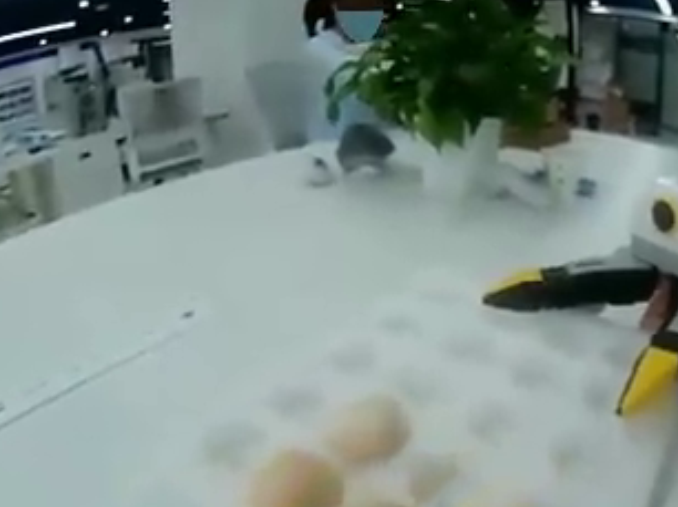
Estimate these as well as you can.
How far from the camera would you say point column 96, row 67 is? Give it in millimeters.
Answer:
It's 4652 millimeters away.
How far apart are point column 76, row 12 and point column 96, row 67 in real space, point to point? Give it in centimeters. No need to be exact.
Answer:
Looks like 77 centimeters.
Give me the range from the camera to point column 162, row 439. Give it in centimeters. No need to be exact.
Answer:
27 centimeters or so.
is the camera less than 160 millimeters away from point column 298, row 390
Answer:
no
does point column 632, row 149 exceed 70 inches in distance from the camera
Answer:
no
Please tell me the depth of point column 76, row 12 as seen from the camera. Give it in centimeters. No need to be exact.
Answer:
Around 431 centimeters.
